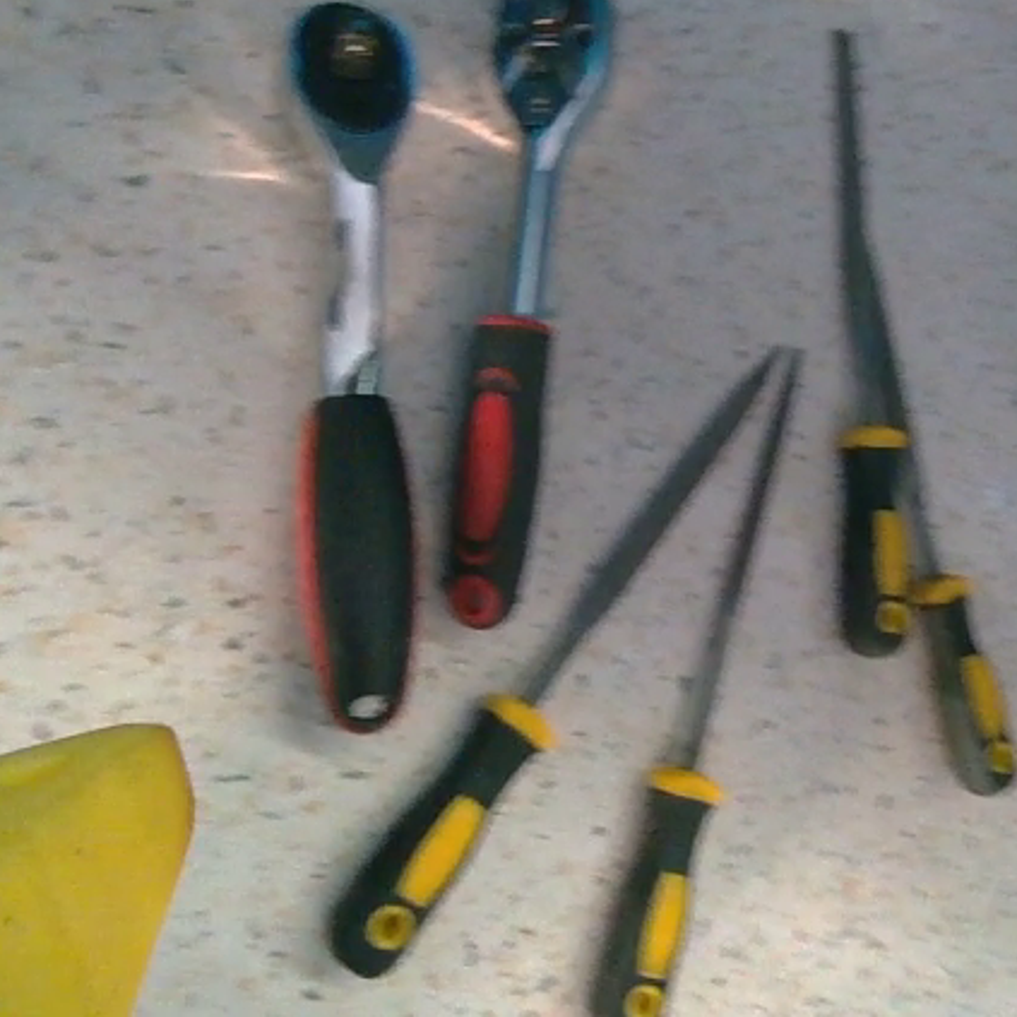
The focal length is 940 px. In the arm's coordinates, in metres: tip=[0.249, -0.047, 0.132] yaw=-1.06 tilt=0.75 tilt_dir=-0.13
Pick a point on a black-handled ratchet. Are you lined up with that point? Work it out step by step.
Black-handled ratchet: pixel (357, 510)
Spot straight below the gripper: (374, 662)
Offset right in the image ~ -0.004 m
Offset up in the image ~ 0.029 m
Image right, in the arm's axes = (cos(yaw), sin(yaw)) = (cos(-1.06), sin(-1.06)) = (0.489, -0.872)
Image up, in the arm's axes = (-sin(yaw), cos(yaw)) = (0.872, 0.489)
Move = offset right * image right + offset up * image up = -0.004 * (0.489, -0.872) + 0.029 * (0.872, 0.489) = (0.023, 0.018) m
Goal = tip + move = (0.249, -0.047) + (0.023, 0.018) = (0.272, -0.029) m
Distance to move = sqrt(0.023**2 + 0.018**2) = 0.029 m
Lined up (within 0.02 m)? 0.029 >= 0.02, so no
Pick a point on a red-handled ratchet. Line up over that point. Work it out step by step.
Red-handled ratchet: pixel (508, 417)
Spot straight below the gripper: (374, 662)
Offset right in the image ~ 0.027 m
Offset up in the image ~ 0.049 m
Image right, in the arm's axes = (cos(yaw), sin(yaw)) = (cos(-1.06), sin(-1.06)) = (0.489, -0.872)
Image up, in the arm's axes = (-sin(yaw), cos(yaw)) = (0.872, 0.489)
Move = offset right * image right + offset up * image up = 0.027 * (0.489, -0.872) + 0.049 * (0.872, 0.489) = (0.056, 0.000) m
Goal = tip + move = (0.249, -0.047) + (0.056, 0.000) = (0.305, -0.047) m
Distance to move = sqrt(0.056**2 + 0.000**2) = 0.056 m
Lined up to begin with (within 0.02 m)? 0.056 >= 0.02, so no
